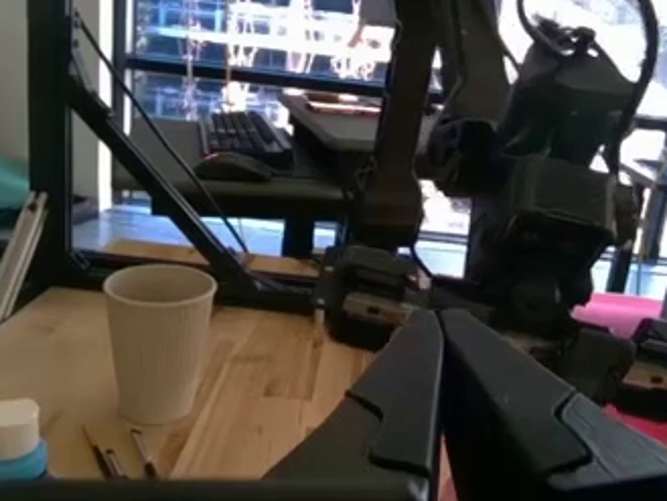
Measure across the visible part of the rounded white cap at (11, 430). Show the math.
True size ≈ 3.0 cm
Edge pixels: (9, 401), (13, 460)
Size in the image = sqrt((13 - 9)^2 + (460 - 401)^2) = 59 px
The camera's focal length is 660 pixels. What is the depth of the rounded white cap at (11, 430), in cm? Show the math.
Depth = focal length * true size / size in the image = 660 * 3.0 / 59 = 33.6 cm
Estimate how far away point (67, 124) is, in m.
0.685
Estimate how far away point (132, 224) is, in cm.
327.8
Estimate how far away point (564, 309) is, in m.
0.323
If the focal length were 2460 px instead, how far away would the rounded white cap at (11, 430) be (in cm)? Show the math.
Depth = focal length * true size / size in the image = 2460 * 3.0 / 59 = 125.1 cm
